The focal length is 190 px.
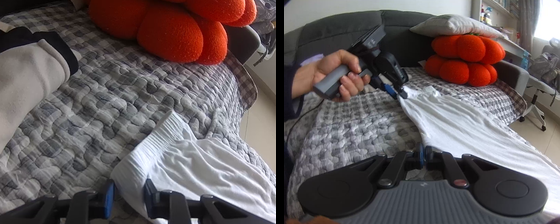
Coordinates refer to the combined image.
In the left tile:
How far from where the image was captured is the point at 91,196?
90 mm

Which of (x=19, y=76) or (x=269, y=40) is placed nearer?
(x=19, y=76)

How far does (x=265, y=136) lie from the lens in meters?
1.204

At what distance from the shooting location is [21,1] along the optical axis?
0.305 meters

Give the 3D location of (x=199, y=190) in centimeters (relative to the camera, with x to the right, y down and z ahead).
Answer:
(6.0, 7.4, 16.2)

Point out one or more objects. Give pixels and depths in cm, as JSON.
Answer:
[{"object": "white garment", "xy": [192, 162], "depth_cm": 18.9}]

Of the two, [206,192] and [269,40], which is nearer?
[206,192]

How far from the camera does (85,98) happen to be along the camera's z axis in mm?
222

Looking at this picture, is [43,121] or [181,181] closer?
[181,181]

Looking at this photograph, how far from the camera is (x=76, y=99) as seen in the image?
219 millimetres

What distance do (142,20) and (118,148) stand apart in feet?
0.762

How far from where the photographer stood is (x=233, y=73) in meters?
0.543

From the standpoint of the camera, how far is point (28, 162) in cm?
15.3

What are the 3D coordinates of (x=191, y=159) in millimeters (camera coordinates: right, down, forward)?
(57, 50, 190)

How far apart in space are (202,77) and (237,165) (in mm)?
221

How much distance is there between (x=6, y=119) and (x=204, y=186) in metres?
0.199

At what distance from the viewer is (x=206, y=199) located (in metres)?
0.084

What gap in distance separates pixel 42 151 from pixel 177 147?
5.52 inches
